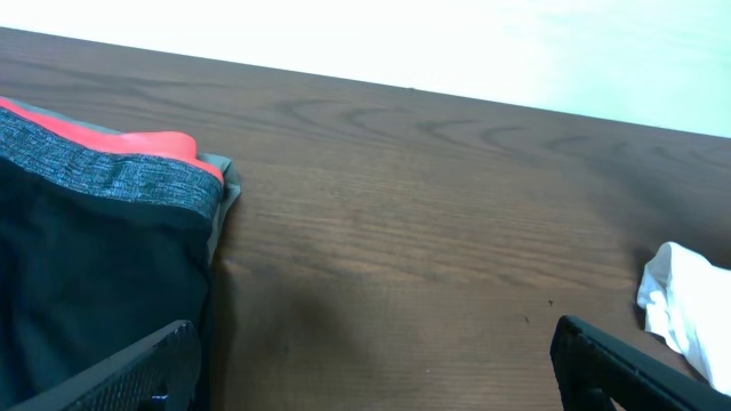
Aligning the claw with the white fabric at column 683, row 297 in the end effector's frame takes 0.31 meters right and 0.17 meters down.
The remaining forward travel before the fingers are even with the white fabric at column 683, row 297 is 0.22 meters.
